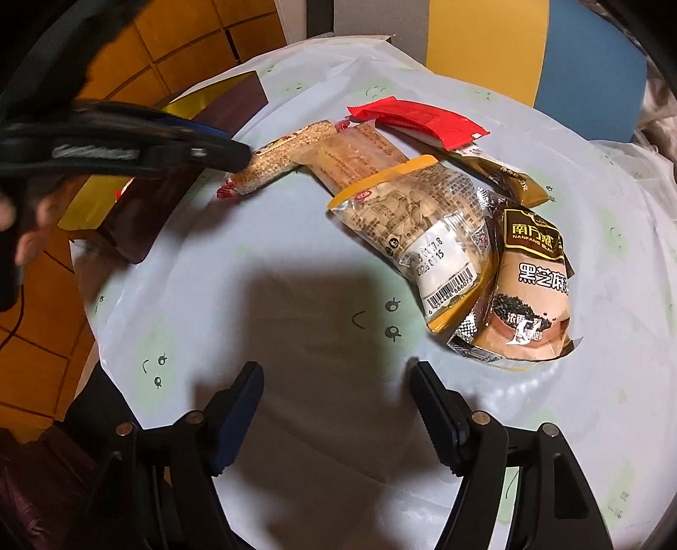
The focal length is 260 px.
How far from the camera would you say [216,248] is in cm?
16.7

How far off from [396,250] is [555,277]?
0.285 feet

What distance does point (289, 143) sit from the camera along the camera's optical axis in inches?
6.52

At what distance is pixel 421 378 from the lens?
0.099 metres

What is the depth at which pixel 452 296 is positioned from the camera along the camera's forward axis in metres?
0.121

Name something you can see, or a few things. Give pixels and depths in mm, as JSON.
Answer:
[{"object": "black sesame pouch", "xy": [527, 287], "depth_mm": 100}, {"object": "pale blue cloth", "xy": [296, 296], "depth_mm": 145}]

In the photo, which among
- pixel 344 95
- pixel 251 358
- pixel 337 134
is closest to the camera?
pixel 251 358

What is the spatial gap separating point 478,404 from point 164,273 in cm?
22.3

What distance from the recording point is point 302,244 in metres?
0.158

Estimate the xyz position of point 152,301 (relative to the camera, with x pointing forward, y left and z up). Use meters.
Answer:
(0.160, 0.138, -0.004)

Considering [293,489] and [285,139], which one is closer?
[293,489]

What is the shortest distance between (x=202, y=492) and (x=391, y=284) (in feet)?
0.416

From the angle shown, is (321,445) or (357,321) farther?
(357,321)

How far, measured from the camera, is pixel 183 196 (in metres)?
0.204

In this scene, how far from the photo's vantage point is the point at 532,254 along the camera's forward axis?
0.343 ft

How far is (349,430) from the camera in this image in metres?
0.113

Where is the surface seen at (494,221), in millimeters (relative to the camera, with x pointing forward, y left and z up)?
(133, -97, 45)

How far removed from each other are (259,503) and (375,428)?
7.6 cm
